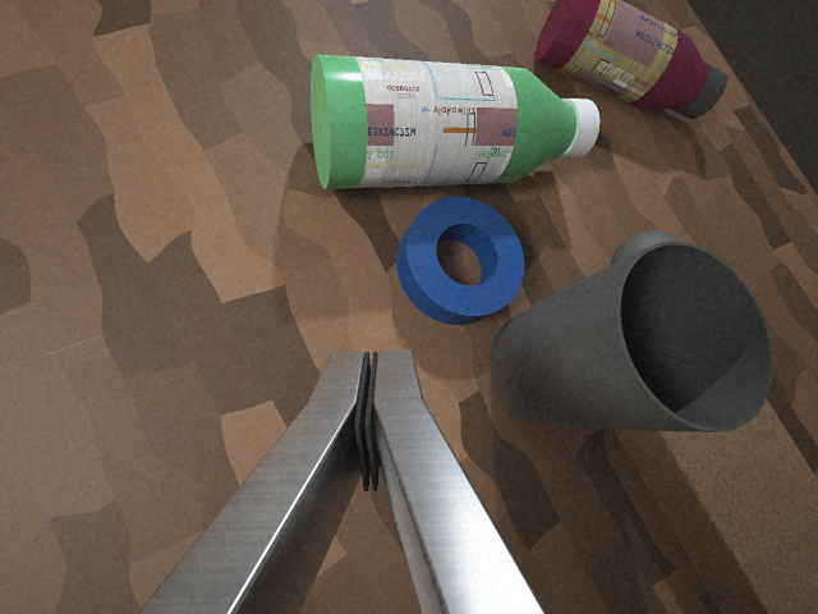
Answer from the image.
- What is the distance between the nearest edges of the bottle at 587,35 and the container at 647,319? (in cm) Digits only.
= 15
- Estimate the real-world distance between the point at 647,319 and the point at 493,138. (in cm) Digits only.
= 11
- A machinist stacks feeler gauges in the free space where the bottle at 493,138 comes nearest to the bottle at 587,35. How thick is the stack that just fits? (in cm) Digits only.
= 4
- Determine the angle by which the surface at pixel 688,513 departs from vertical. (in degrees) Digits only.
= 0
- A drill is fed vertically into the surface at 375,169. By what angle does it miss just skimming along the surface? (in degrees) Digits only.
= 13
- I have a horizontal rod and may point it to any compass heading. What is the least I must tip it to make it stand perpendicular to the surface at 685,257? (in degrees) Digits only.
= 0
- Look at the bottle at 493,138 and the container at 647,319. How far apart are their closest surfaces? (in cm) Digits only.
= 6
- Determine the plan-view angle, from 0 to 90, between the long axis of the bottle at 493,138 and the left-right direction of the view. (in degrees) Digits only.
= 11
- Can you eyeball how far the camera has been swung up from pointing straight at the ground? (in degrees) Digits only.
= 22
